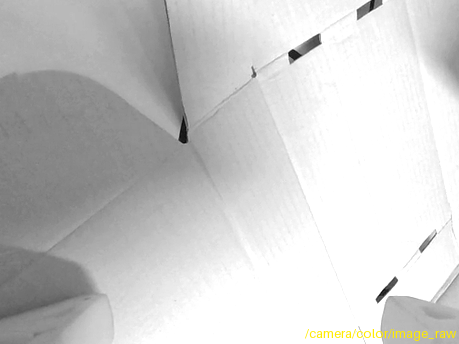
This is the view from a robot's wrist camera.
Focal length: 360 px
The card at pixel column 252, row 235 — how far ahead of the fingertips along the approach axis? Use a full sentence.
Only counting the approach direction, the card at pixel column 252, row 235 is forward of the fingertip plane by 45 millimeters.
